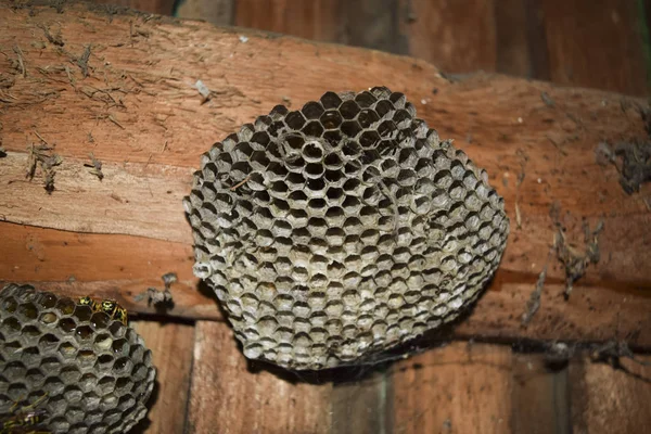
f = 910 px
Query: What distance separates the yellow and black wasp at (106,308) from the camera, in metres?
Result: Around 0.239 meters.
